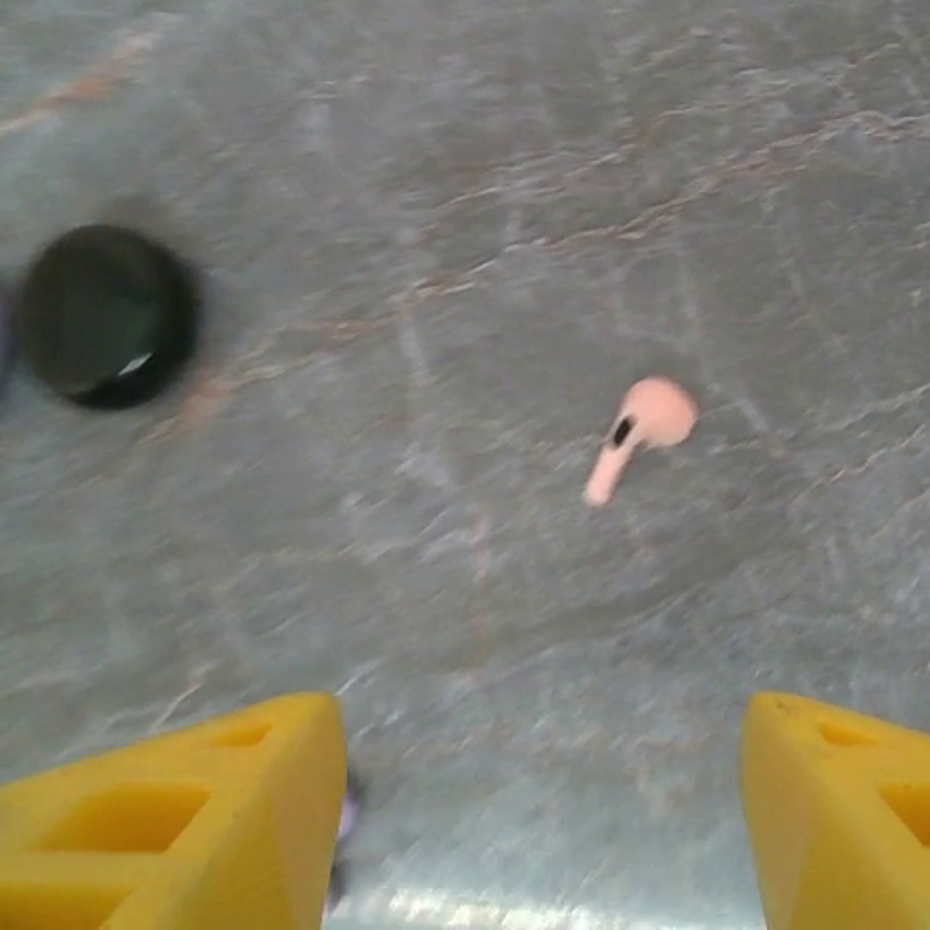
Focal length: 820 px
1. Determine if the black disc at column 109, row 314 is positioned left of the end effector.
yep
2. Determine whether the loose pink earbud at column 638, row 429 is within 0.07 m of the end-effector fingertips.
nope
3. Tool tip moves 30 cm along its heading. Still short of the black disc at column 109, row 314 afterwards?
nope
